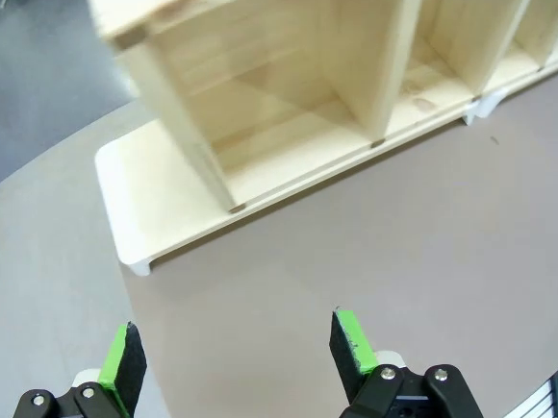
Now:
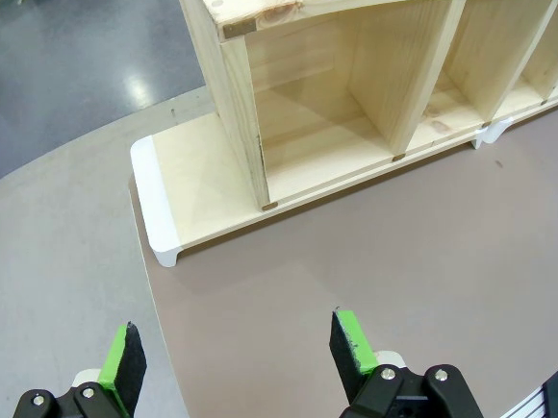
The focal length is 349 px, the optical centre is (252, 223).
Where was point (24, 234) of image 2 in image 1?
[25, 238]
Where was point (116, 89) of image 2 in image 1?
[104, 83]
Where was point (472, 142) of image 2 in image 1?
[463, 118]
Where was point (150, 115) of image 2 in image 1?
[137, 107]
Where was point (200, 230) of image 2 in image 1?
[167, 238]
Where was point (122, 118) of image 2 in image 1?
[111, 112]
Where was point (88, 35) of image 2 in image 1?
[72, 31]
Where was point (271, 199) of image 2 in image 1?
[237, 201]
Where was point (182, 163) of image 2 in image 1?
[146, 168]
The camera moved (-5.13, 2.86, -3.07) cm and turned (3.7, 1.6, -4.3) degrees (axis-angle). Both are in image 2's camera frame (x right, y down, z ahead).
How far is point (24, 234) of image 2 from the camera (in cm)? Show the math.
Same point in image 1: (25, 238)
Lens distortion: too large to triangulate
Depth by eye ≈ 150.4 cm
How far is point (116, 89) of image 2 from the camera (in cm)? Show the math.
Same point in image 1: (104, 83)
Lens distortion: too large to triangulate
Depth by eye ≈ 177.8 cm
